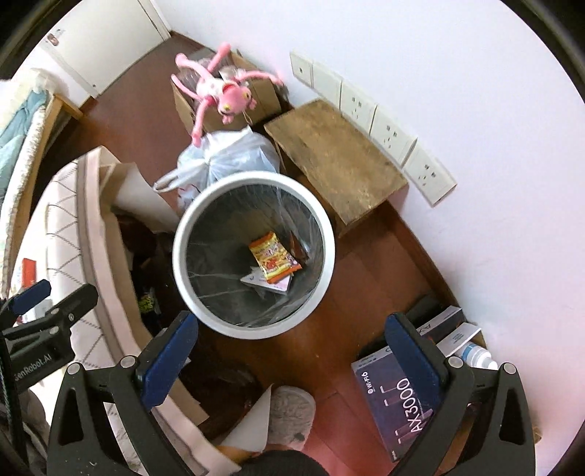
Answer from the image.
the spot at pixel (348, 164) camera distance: 0.389 m
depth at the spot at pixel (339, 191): 0.382 m
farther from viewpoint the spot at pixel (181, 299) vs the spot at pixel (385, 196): the spot at pixel (181, 299)
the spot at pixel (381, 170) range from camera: 0.379 m
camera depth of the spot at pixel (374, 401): 0.377 m
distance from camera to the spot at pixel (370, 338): 0.517 m
